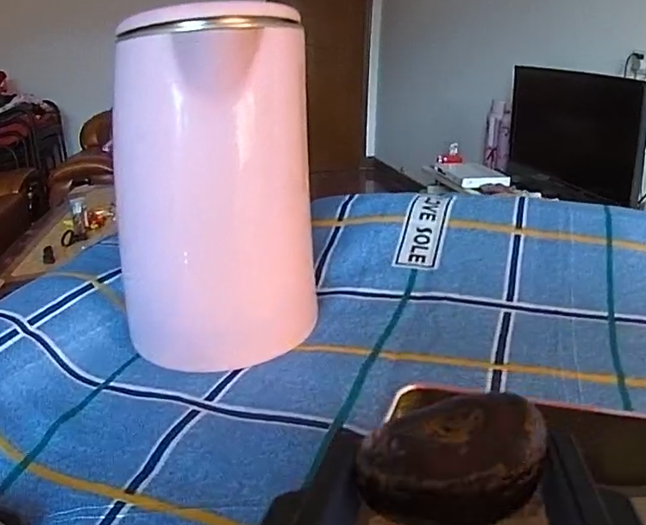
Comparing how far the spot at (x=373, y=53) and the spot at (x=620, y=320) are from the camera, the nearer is the spot at (x=620, y=320).
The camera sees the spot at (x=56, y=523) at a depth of 19.9 cm.
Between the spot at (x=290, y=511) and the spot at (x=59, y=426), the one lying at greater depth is the spot at (x=59, y=426).
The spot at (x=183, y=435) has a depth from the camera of 25.5 cm.
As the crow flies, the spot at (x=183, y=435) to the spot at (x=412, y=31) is 373.4 cm.
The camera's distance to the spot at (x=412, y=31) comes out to 349.3 cm.
